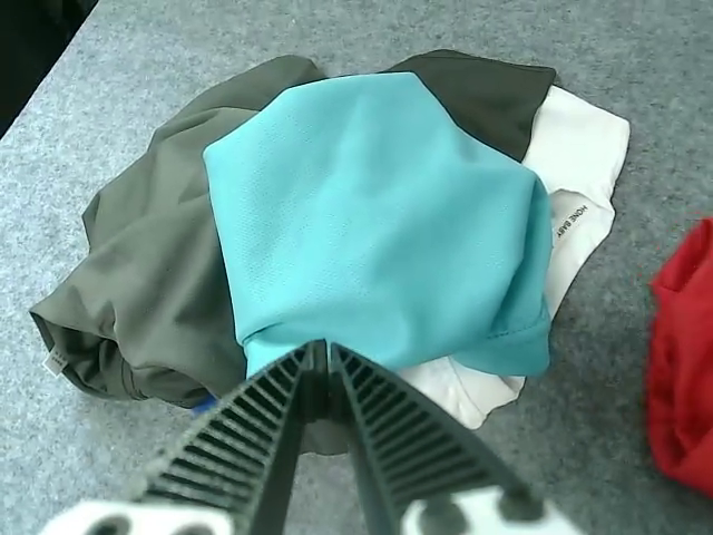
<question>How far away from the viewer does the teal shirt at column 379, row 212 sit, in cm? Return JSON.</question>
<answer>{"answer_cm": 21.3}</answer>
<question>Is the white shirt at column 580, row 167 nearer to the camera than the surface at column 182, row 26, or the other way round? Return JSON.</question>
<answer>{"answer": "white shirt at column 580, row 167"}</answer>
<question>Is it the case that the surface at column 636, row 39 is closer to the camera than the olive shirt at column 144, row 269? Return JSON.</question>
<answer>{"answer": false}</answer>
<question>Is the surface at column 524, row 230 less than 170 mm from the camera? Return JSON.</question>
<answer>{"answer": false}</answer>
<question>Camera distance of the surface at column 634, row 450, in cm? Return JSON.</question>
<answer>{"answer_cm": 25.4}</answer>
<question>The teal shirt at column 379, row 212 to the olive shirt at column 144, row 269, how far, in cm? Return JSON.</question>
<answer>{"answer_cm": 12.0}</answer>
